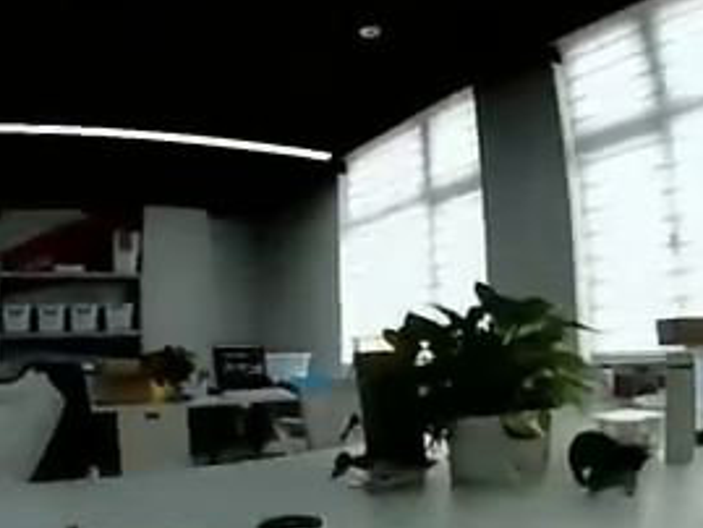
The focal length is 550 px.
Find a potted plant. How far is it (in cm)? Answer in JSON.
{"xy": [497, 364], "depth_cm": 92.9}
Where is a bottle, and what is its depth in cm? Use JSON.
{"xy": [678, 372], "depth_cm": 97.1}
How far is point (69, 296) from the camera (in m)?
4.39
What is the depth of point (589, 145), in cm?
256.2
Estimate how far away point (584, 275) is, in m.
2.60
